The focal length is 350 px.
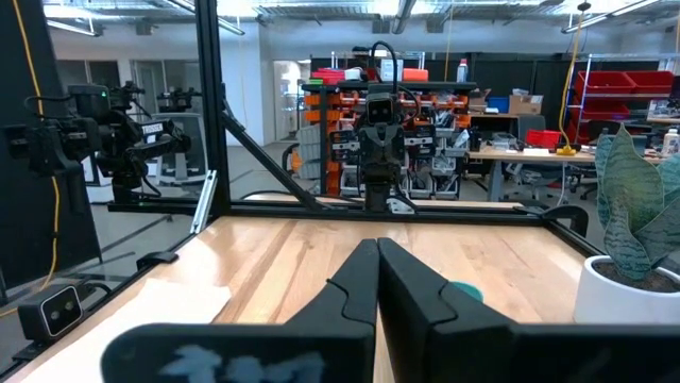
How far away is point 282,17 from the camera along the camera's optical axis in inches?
184.34

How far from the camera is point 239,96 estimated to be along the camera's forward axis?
194.58 inches

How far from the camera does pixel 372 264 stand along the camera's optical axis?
83 millimetres

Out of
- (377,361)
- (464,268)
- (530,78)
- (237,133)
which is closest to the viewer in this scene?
(377,361)

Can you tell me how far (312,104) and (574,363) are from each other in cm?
262.0

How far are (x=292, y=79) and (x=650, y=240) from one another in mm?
4941

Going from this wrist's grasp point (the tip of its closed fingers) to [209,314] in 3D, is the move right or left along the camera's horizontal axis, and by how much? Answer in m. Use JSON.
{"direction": "left", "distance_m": 0.172}

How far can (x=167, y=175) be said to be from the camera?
10.041ft

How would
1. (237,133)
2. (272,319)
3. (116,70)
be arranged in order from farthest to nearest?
(116,70) → (237,133) → (272,319)

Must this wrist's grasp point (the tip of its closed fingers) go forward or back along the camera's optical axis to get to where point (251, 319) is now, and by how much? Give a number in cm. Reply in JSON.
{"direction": "forward", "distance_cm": 30.4}

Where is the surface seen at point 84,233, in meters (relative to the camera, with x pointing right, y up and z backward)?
(-1.666, -0.264, -2.193)

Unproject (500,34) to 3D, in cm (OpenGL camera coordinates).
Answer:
(197.2, 195.7, -421.2)

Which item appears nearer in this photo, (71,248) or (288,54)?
(71,248)

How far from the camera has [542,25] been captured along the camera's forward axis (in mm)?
4122

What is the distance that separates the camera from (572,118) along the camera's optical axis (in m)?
3.299

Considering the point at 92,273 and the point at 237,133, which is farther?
the point at 92,273

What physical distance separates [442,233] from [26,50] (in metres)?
2.378

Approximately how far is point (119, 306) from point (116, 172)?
0.435m

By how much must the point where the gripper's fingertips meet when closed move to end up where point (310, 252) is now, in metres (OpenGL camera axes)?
(-0.064, -0.085, -0.484)

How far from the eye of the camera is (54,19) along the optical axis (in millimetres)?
4411

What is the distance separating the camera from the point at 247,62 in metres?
4.855

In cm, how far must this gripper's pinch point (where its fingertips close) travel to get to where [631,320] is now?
40.3

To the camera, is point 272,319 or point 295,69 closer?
point 272,319

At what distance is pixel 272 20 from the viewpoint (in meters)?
4.734

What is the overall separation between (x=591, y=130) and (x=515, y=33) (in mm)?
1739

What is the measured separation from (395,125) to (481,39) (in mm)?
4398

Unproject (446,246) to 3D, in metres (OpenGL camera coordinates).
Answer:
(0.193, -0.098, -0.629)
